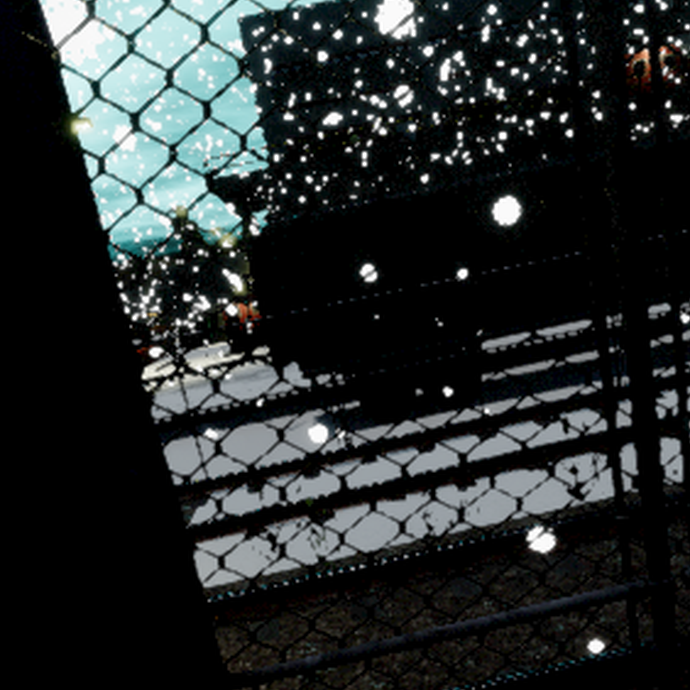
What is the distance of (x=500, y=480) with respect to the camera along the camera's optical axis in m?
7.83

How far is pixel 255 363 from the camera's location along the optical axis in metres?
32.0

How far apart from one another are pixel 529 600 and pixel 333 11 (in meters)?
41.7

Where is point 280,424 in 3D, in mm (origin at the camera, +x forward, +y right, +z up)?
(17344, -1407, -1860)

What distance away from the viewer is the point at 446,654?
4.50 meters

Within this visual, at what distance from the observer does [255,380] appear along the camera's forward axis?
25571mm

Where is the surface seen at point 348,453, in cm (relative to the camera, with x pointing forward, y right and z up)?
(1007, 6, -146)

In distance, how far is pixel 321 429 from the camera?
223 inches

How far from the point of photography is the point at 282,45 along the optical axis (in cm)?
4292

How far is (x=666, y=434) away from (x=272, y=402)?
1129 cm

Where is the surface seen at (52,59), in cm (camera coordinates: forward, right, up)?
(185, -61, 56)

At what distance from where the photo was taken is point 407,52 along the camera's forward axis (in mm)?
43380

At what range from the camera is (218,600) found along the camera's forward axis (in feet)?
18.5

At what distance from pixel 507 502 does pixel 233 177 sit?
34495mm

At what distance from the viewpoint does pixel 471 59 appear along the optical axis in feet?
143
